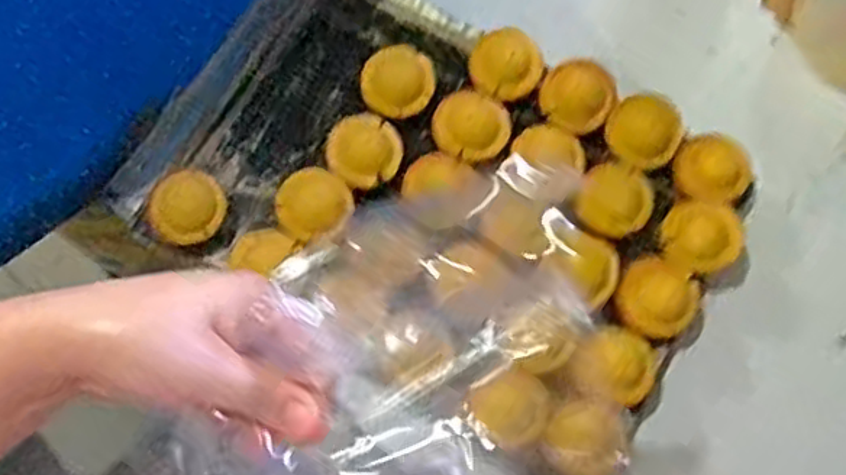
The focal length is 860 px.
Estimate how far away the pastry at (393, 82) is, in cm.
78.0
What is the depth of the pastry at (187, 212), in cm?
71.4
